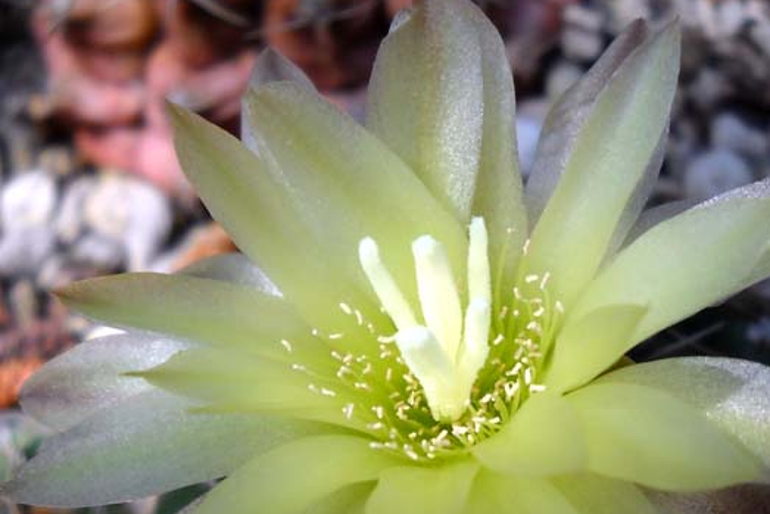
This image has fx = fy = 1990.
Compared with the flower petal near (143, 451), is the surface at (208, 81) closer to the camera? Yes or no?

No

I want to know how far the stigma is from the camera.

About 12 centimetres

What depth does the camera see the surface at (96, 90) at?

About 20 centimetres

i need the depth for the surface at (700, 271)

About 12 centimetres

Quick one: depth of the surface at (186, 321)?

About 12 centimetres

